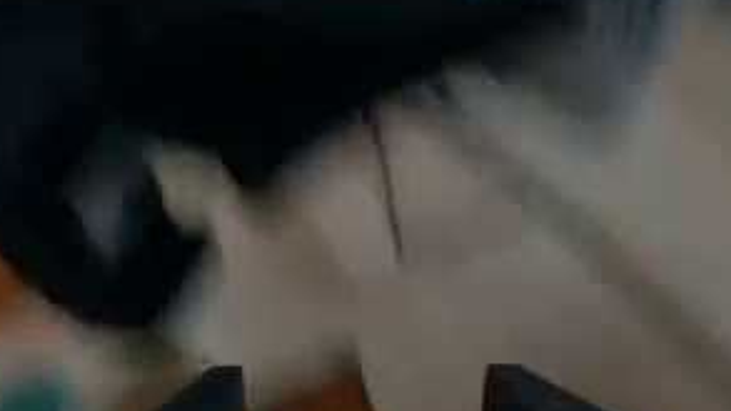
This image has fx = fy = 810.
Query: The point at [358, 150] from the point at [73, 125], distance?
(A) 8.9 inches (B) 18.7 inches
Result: (B)
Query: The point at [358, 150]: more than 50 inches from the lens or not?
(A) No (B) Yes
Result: (A)
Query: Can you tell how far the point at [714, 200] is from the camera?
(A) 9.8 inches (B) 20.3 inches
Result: (B)
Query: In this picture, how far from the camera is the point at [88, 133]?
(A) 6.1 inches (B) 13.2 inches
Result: (A)
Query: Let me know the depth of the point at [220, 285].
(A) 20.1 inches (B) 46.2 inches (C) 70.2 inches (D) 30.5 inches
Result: (A)
